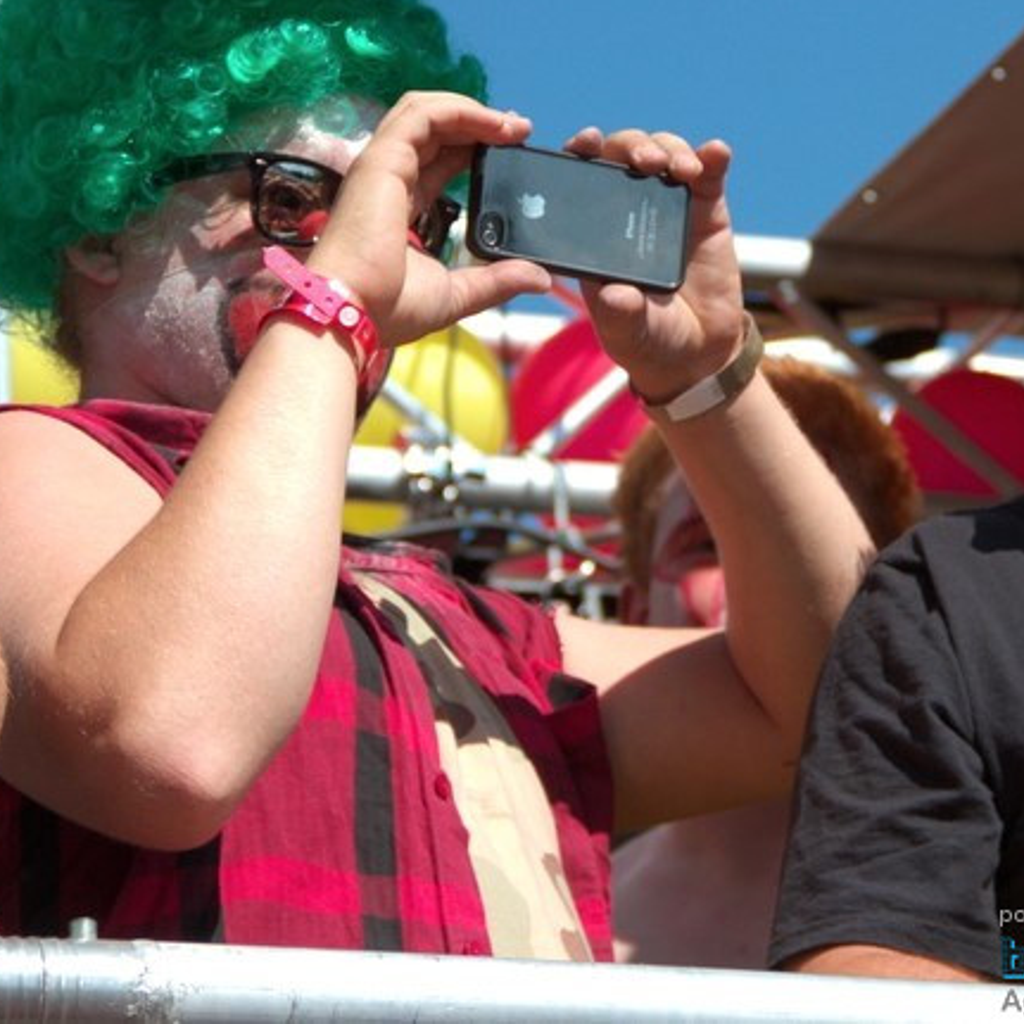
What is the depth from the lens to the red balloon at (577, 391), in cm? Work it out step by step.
Edge pixels: (578, 318), (578, 460)
Actual size across the line of sight ≈ 26.7 cm
Size in the image = 460 - 318 = 142 px
Focal length ≈ 3230 px
Distance = focal length * actual size / size in the image = 3230 * 26.7 / 142 = 607.3 cm
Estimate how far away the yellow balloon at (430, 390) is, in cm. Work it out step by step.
Edge pixels: (361, 423), (510, 422)
Actual size across the line of sight ≈ 27.5 cm
Size in the image = sqrt((510 - 361)^2 + (423 - 422)^2) = 149 px
Distance = focal length * actual size / size in the image = 3230 * 27.5 / 149 = 596.1 cm
